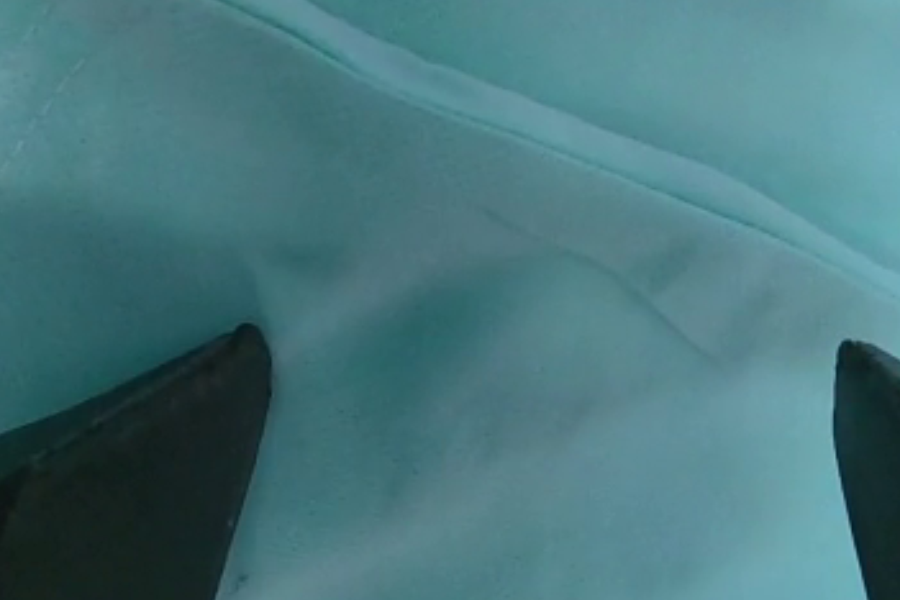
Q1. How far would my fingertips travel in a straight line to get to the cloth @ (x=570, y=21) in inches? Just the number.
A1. 2.0

